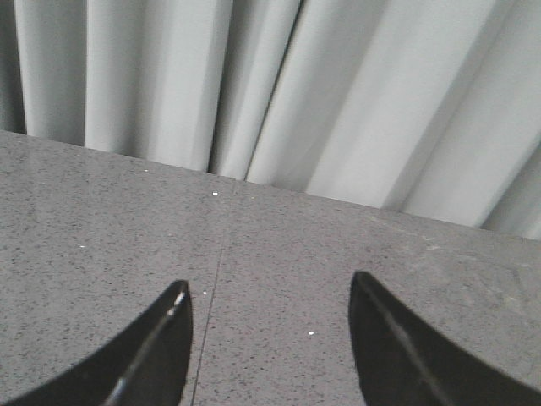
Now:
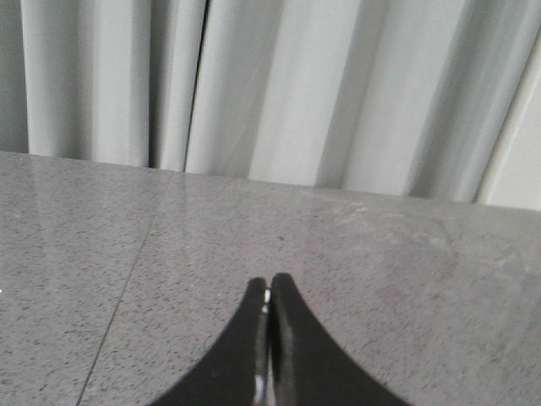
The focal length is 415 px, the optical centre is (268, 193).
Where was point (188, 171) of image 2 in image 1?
[249, 180]
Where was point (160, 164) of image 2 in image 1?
[220, 171]
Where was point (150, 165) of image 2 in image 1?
[209, 170]
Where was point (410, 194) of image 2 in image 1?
[481, 228]
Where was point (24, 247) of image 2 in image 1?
[94, 296]
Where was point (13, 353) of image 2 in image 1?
out of view
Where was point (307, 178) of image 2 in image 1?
[374, 198]
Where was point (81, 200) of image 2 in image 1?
[145, 225]
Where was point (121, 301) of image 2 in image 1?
[198, 383]
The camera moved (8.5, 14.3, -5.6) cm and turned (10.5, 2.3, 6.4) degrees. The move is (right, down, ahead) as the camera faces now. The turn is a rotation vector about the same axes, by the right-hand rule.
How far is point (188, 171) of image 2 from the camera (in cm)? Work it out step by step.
In image 1: (249, 180)
Lens distortion: small
Without the rotation = (249, 180) rotated by (-10.5, -2.3, -6.4) degrees = (235, 260)
Shift in y = 260 - 171 = 89 px
Pixels from centre = 260 - 193 = 67 px
Depth = (focal length * move down - pixels from centre * move ahead) / shift = (415 * 14.3 - 67 * (-5.6)) / 89 = (5934.5 - (-375.2)) / 89 = 6309.7 / 89 = 70.9 cm
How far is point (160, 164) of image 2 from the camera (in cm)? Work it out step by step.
In image 1: (220, 171)
Lens distortion: small
Without the rotation = (220, 171) rotated by (-10.5, -2.3, -6.4) degrees = (205, 254)
Shift in y = 254 - 164 = 90 px
Pixels from centre = 254 - 193 = 61 px
Depth = (focal length * move down - pixels from centre * move ahead) / shift = (415 * 14.3 - 61 * (-5.6)) / 90 = (5934.5 - (-341.6)) / 90 = 6276.1 / 90 = 69.7 cm
